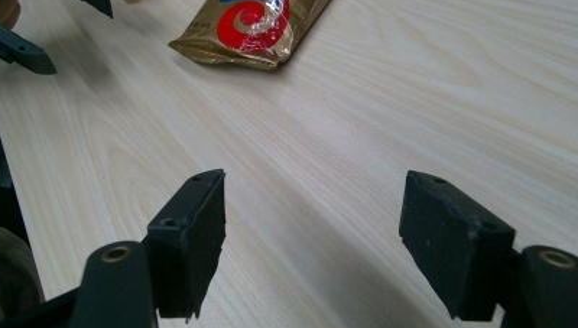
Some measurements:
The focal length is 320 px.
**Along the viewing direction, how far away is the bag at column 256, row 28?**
Approximately 0.198 m

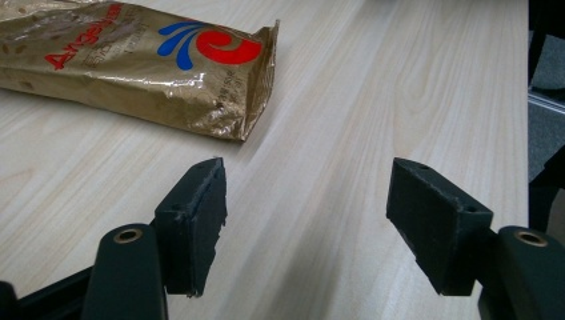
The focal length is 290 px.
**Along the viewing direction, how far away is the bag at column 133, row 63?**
Approximately 0.156 m

